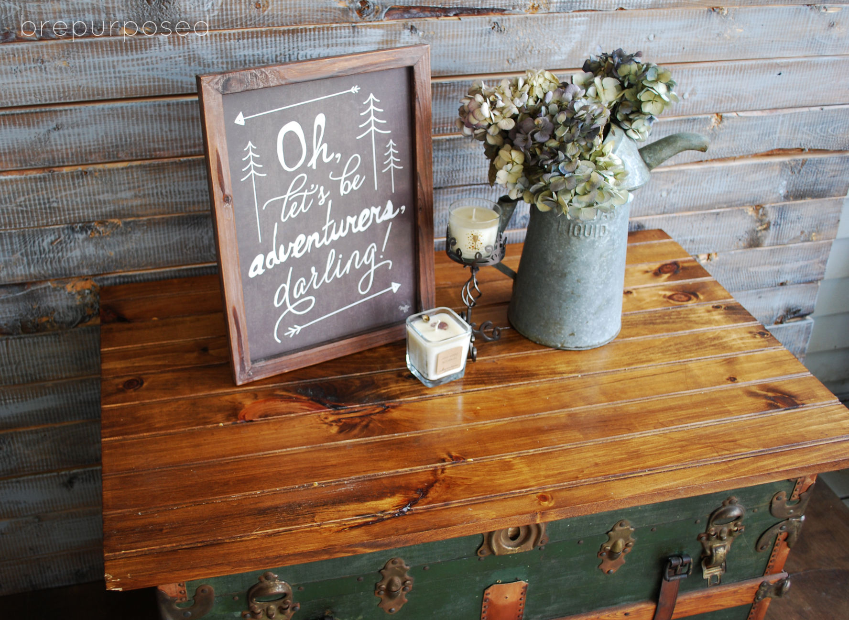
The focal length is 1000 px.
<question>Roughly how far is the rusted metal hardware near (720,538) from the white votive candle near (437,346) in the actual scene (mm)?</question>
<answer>About 384 mm.</answer>
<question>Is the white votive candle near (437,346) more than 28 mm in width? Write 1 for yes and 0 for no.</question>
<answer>1</answer>
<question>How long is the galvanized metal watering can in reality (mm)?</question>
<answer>About 291 mm.</answer>
